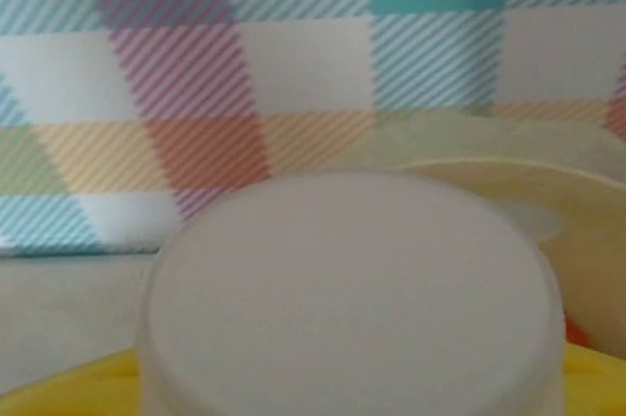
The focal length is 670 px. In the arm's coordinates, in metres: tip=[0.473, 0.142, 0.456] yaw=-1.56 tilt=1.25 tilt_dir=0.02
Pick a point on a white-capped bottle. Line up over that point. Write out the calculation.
White-capped bottle: pixel (352, 328)
Where the gripper would land: (350, 369)
Offset right in the image ≈ 0.002 m
Offset up in the image ≈ -0.011 m, ignoring height (the point only appears above the landing spot because of the viewpoint)
Image right, in the arm's axes = (cos(yaw), sin(yaw)) = (cos(-1.56), sin(-1.56)) = (0.011, -1.000)
Image up, in the arm's axes = (-sin(yaw), cos(yaw)) = (1.000, 0.011)
Move = offset right · image right + offset up · image up = 0.002 · (0.011, -1.000) + (-0.011) · (1.000, 0.011) = (-0.011, -0.002) m
Target = tip + move = (0.473, 0.142) + (-0.011, -0.002) = (0.462, 0.140) m
Distance to move = √((-0.011)² + (-0.002)²) = 0.011 m
Lined up to begin with (within 0.02 m)? 0.011 < 0.02, so yes
